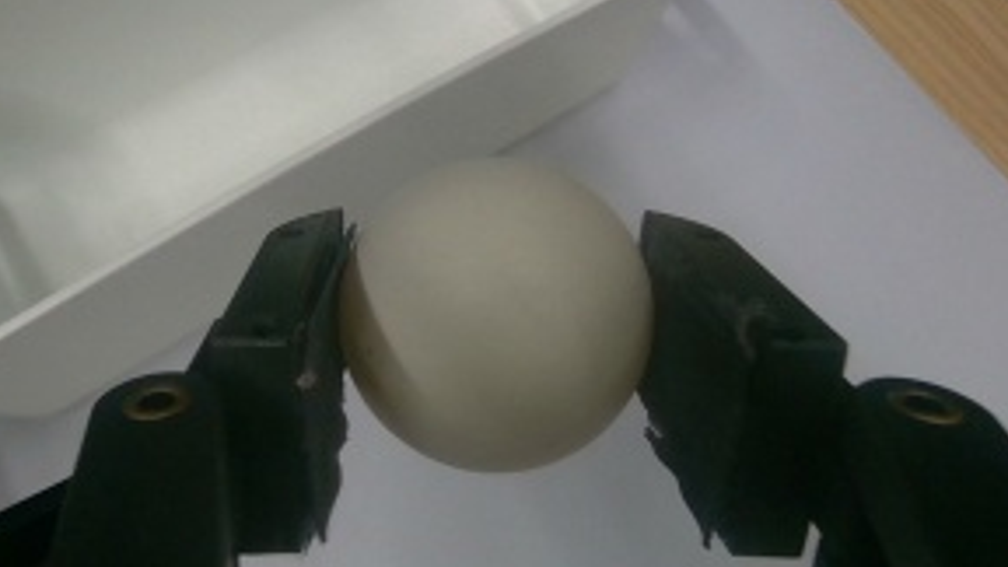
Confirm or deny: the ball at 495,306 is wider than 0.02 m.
Yes.
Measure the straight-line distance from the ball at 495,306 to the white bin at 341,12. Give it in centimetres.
25 cm.
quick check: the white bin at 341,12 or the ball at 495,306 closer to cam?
The ball.
